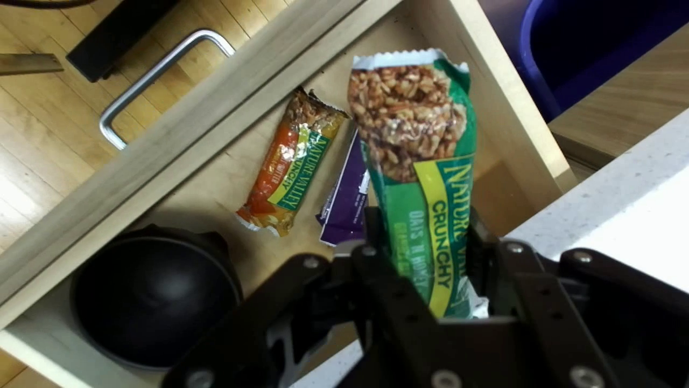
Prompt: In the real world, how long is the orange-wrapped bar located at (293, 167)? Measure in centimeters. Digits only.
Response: 11.7

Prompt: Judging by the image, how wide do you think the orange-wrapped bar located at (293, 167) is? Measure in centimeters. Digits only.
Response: 4.0

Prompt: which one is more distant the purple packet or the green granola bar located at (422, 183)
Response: purple packet

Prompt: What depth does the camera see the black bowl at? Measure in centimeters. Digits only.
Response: 34.0

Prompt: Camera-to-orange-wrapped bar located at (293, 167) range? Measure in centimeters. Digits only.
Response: 30.3

